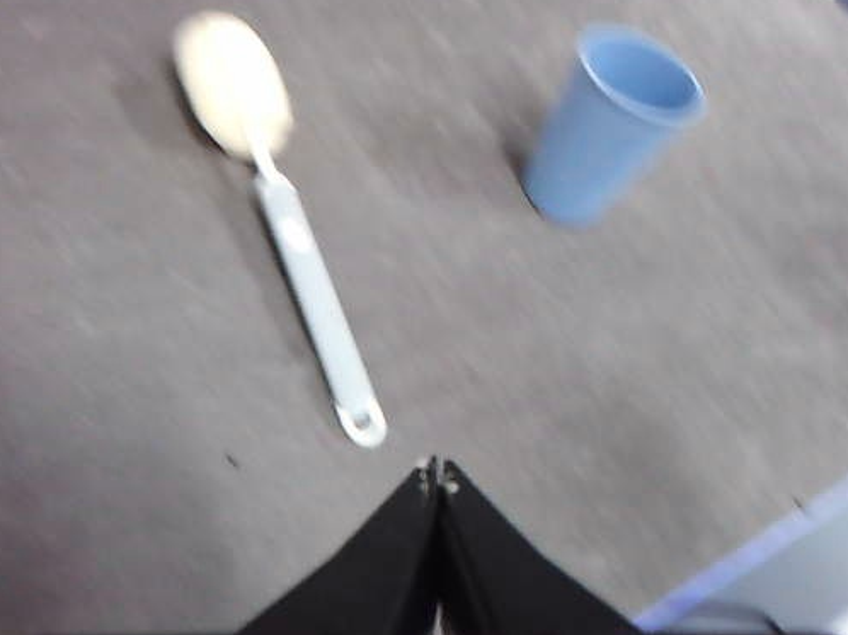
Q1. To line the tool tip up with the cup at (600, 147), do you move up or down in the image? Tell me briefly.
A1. Up, as the camera sees it.

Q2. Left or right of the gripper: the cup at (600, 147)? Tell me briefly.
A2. My answer: right.

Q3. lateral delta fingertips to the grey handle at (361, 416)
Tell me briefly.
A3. It comes to 37 mm to the left.

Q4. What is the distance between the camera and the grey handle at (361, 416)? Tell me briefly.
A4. Approximately 370 mm.

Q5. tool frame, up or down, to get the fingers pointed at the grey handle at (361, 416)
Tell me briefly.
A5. Go down.

